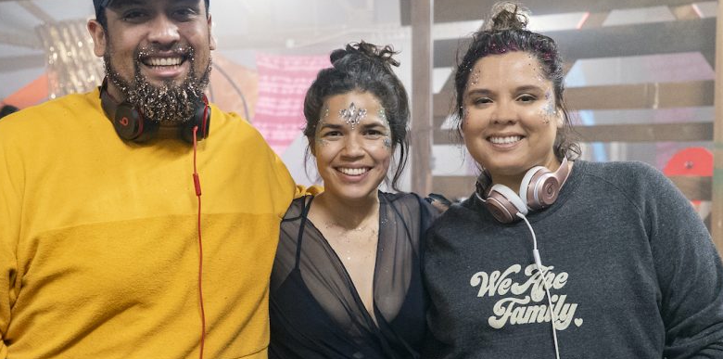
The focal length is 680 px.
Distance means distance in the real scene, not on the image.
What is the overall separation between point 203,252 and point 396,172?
2.96 ft

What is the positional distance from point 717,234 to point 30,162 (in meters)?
4.89

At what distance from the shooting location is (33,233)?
135cm

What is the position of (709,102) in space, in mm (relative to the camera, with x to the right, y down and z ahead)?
(2550, -566, 5096)

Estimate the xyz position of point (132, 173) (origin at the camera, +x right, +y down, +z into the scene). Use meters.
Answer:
(-0.50, -0.01, 1.47)

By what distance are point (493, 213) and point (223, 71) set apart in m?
8.05

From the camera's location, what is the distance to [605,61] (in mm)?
10348

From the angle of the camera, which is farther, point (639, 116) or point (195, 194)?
point (639, 116)

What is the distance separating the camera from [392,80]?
201 centimetres

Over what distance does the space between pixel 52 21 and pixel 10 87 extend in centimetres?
111

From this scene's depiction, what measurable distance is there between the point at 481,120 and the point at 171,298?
0.79 metres

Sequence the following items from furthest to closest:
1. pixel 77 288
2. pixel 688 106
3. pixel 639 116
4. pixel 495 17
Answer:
pixel 639 116 > pixel 688 106 > pixel 495 17 > pixel 77 288

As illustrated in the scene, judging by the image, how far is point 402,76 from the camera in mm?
9709

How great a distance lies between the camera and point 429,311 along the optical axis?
1.73m

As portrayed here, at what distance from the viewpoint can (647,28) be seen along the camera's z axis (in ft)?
17.2

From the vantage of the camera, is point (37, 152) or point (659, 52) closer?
point (37, 152)

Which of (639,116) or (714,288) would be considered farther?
(639,116)

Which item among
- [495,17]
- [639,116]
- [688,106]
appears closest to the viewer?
[495,17]

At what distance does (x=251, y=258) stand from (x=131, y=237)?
0.29m

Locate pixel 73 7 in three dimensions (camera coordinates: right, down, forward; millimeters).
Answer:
(-4136, -2464, 9532)

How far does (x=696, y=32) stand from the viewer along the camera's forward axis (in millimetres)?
5106

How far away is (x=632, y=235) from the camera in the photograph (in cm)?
144

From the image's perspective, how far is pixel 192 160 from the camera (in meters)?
1.55
